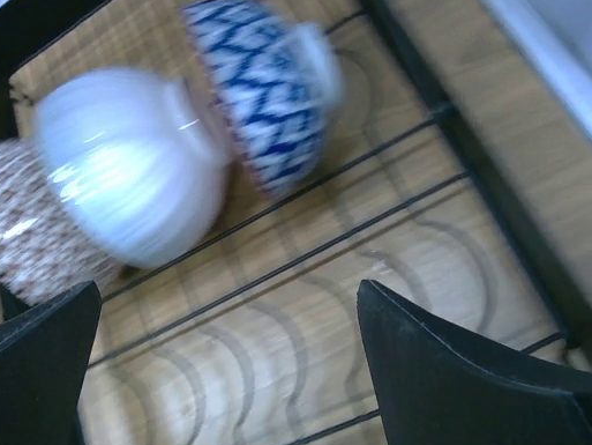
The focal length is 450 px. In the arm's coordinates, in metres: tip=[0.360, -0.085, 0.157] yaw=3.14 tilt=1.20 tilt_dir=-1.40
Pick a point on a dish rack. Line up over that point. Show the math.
Dish rack: at (230, 394)
Going straight down, the gripper lands at: (327, 326)
Gap right in the picture ~ -0.064 m
Gap up in the picture ~ -0.039 m
Picture right, in the arm's axes = (cos(yaw), sin(yaw)) = (cos(3.14), sin(3.14)) = (-1.000, 0.002)
Picture up, in the arm's axes = (-sin(yaw), cos(yaw)) = (-0.002, -1.000)
Move = gap right * picture right + gap up * picture up = -0.064 * (-1.000, 0.002) + (-0.039) * (-0.002, -1.000) = (0.064, 0.039) m
Goal = tip + move = (0.360, -0.085) + (0.064, 0.039) = (0.424, -0.046) m
Distance to move = sqrt(0.064**2 + 0.039**2) = 0.075 m
Lined up before moving (within 0.02 m)? 0.075 >= 0.02, so no
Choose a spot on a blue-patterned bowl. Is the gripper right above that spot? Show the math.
Blue-patterned bowl: at (272, 71)
Going straight down, the gripper lands at: (327, 326)
Gap right in the picture ~ 0.009 m, after correcting for the viewing angle (in raw pixels, the point is left of the landing spot)
Gap up in the picture ~ 0.102 m
Picture right, in the arm's axes = (cos(yaw), sin(yaw)) = (cos(3.14), sin(3.14)) = (-1.000, 0.002)
Picture up, in the arm's axes = (-sin(yaw), cos(yaw)) = (-0.002, -1.000)
Move = gap right * picture right + gap up * picture up = 0.009 * (-1.000, 0.002) + 0.102 * (-0.002, -1.000) = (-0.009, -0.102) m
Goal = tip + move = (0.360, -0.085) + (-0.009, -0.102) = (0.351, -0.187) m
Distance to move = sqrt((-0.009)**2 + (-0.102)**2) = 0.102 m
Lined up (within 0.02 m)? 0.102 >= 0.02, so no
